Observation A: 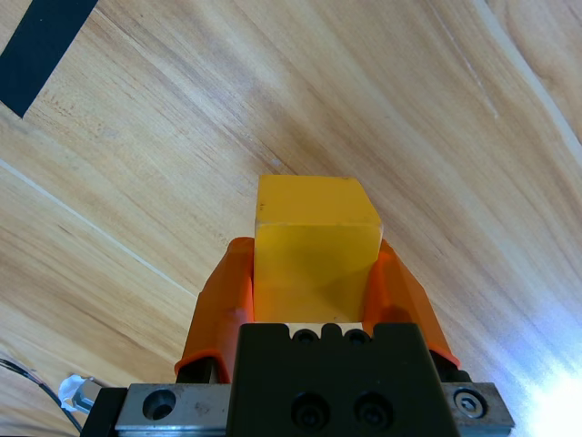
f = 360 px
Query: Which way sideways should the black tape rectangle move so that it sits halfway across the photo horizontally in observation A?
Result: right
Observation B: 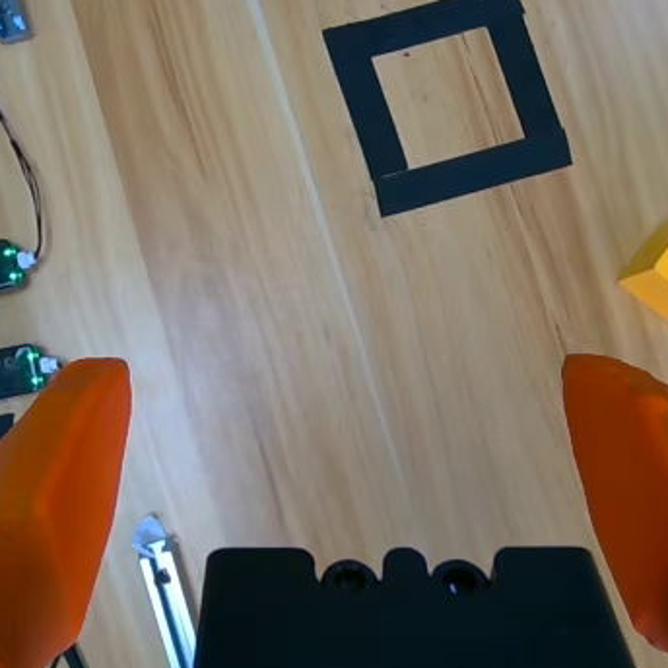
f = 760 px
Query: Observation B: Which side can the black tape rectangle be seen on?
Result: right
